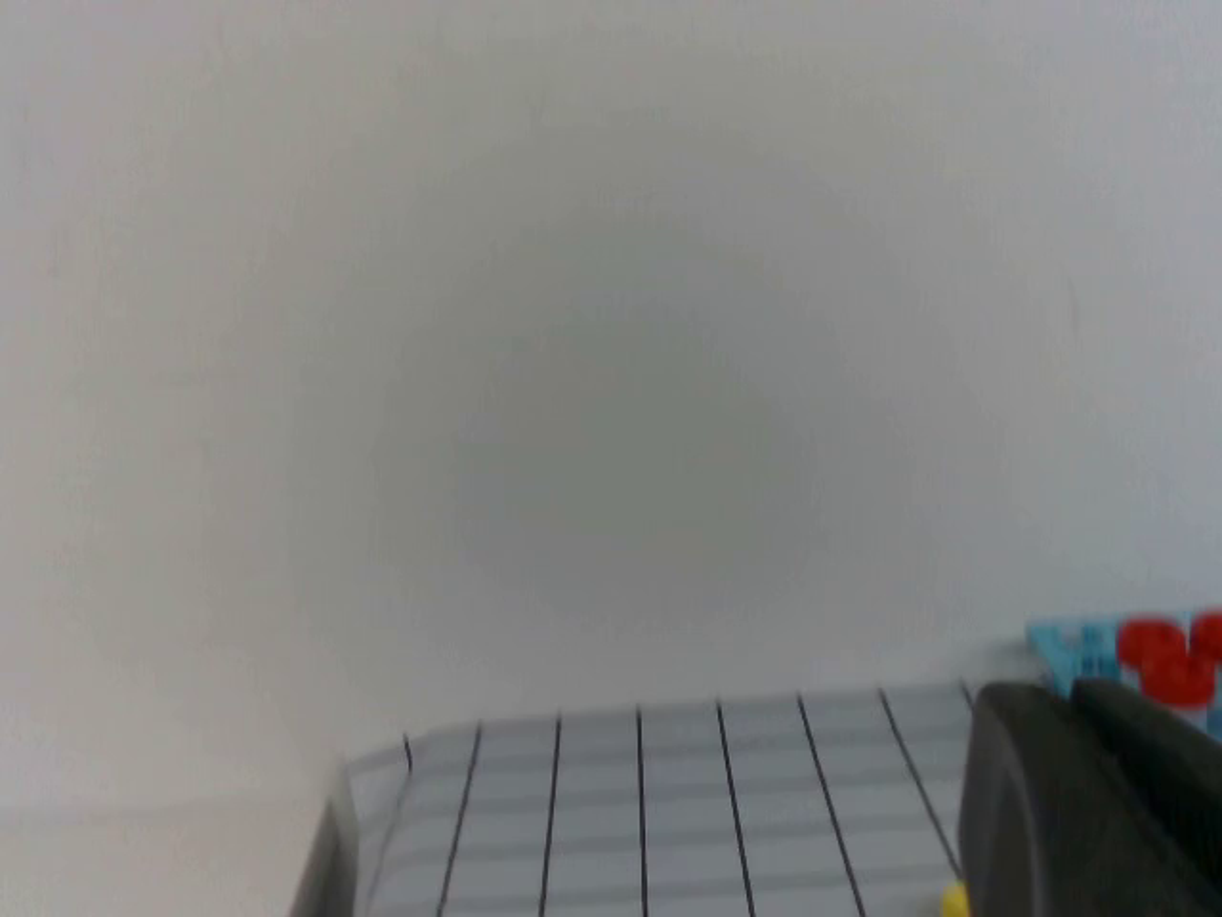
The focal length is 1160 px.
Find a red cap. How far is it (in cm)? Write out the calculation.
Position in the image: (1173, 679)
Edge pixels: (1178, 656), (1178, 705)
Apparent size = 705 - 656 = 49 px
True size ≈ 2.2 cm
Depth = focal length · true size / apparent size = 1160 · 2.2 / 49 = 52.1 cm
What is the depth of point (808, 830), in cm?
62.2
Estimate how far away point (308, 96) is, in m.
0.593
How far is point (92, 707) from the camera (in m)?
0.739
